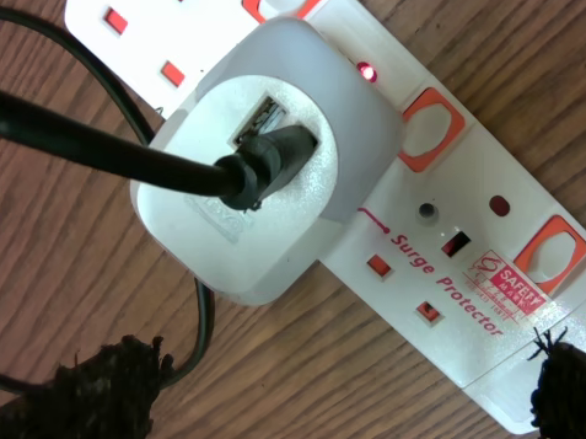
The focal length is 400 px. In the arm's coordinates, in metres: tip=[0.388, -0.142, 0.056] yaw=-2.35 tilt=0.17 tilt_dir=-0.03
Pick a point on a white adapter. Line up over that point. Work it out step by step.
White adapter: at (306, 105)
Spot straight below the gripper: (366, 288)
Error right in the image: about -0.010 m
Error up in the image: about 0.059 m
Image right, in the arm's axes = (cos(yaw), sin(yaw)) = (cos(-2.35), sin(-2.35)) = (-0.703, -0.711)
Image up, in the arm's axes = (-sin(yaw), cos(yaw)) = (0.711, -0.703)
Move = error right * image right + error up * image up = -0.010 * (-0.703, -0.711) + 0.059 * (0.711, -0.703) = (0.049, -0.034) m
Target = tip + move = (0.388, -0.142) + (0.049, -0.034) = (0.437, -0.176) m
Length of the move = sqrt(0.049^2 + (-0.034)^2) = 0.060 m
Lined up to begin with (within 0.02 m)? 0.060 >= 0.02, so no
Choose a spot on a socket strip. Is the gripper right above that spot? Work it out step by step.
Socket strip: at (479, 242)
Spot straight below the gripper: (366, 288)
Error right in the image: about 0.033 m
Error up in the image: about 0.019 m
Image right, in the arm's axes = (cos(yaw), sin(yaw)) = (cos(-2.35), sin(-2.35)) = (-0.703, -0.711)
Image up, in the arm's axes = (-sin(yaw), cos(yaw)) = (0.711, -0.703)
Move = error right * image right + error up * image up = 0.033 * (-0.703, -0.711) + 0.019 * (0.711, -0.703) = (-0.010, -0.037) m
Target = tip + move = (0.388, -0.142) + (-0.010, -0.037) = (0.378, -0.179) m
Length of the move = sqrt((-0.010)^2 + (-0.037)^2) = 0.038 m
Lined up (within 0.02 m)? 0.038 >= 0.02, so no
